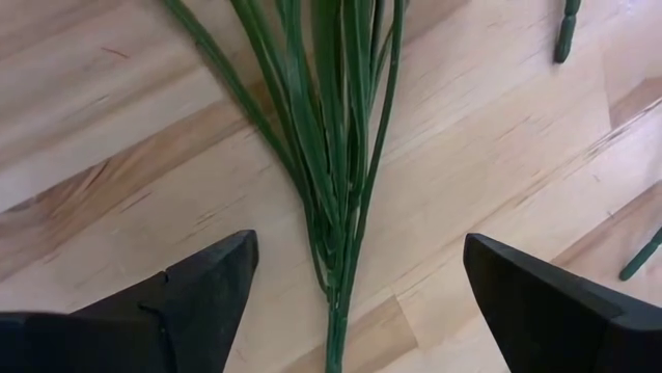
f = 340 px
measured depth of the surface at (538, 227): 0.145 m.
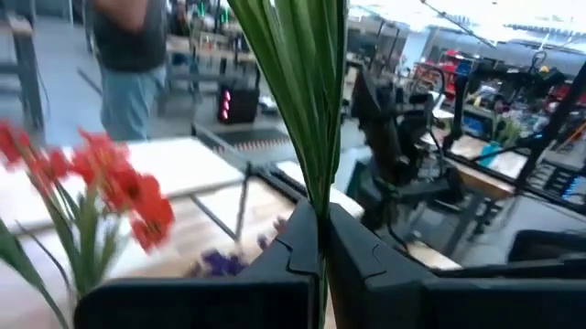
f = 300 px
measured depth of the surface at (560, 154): 1.661 m.
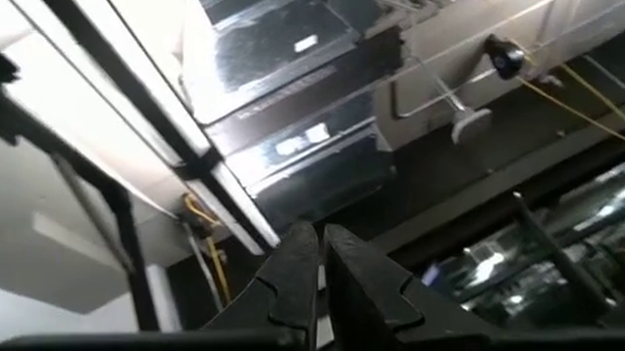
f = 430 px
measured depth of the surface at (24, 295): 3.357 m.
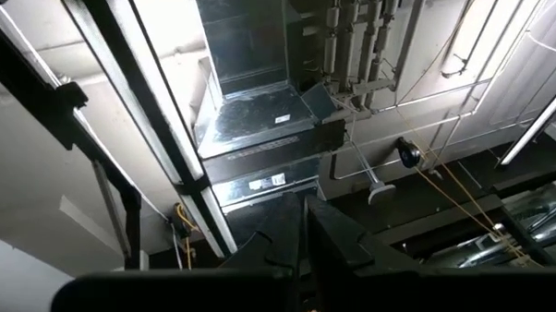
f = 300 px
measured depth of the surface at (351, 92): 2.637 m.
